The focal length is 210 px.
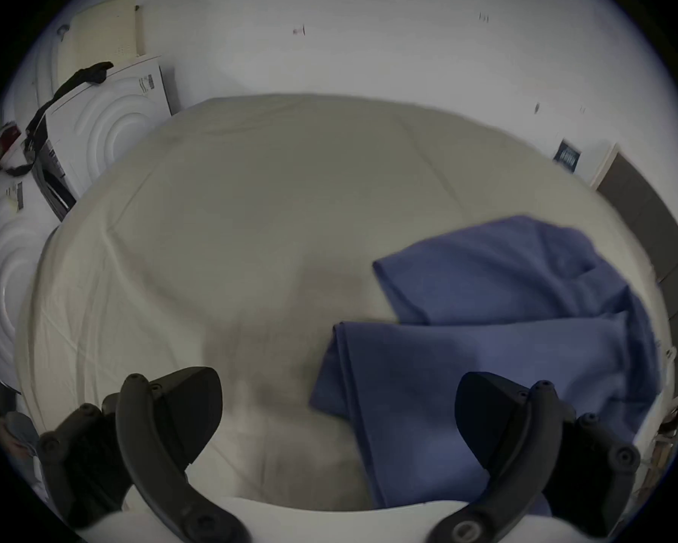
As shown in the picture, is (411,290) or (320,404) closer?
(320,404)

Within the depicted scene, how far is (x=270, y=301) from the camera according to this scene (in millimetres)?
123

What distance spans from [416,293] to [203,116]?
2.177 ft

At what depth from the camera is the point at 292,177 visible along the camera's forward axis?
0.651 feet

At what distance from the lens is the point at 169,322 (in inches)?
4.36

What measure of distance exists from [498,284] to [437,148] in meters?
0.250

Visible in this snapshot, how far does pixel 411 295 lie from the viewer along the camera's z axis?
123 mm

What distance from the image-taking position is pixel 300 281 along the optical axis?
0.132 m

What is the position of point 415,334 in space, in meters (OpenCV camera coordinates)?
(0.041, 0.034, 0.107)

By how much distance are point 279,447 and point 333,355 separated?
0.057m

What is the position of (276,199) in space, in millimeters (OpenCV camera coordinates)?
(-56, -64, 178)

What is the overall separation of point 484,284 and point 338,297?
0.333ft

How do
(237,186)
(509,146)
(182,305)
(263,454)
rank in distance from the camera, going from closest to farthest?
1. (263,454)
2. (182,305)
3. (237,186)
4. (509,146)

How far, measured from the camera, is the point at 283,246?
0.147 metres

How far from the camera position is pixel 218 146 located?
0.260 m

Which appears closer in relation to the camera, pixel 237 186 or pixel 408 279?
pixel 408 279

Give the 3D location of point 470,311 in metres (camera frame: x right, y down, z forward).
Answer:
(0.082, 0.025, 0.116)

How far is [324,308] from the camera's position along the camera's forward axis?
4.78 inches

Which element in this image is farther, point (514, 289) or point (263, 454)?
point (514, 289)

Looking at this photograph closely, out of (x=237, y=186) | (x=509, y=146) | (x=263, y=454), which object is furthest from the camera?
(x=509, y=146)

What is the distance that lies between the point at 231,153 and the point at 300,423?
30.9cm

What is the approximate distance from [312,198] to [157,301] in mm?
151

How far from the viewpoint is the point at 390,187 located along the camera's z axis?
0.635ft
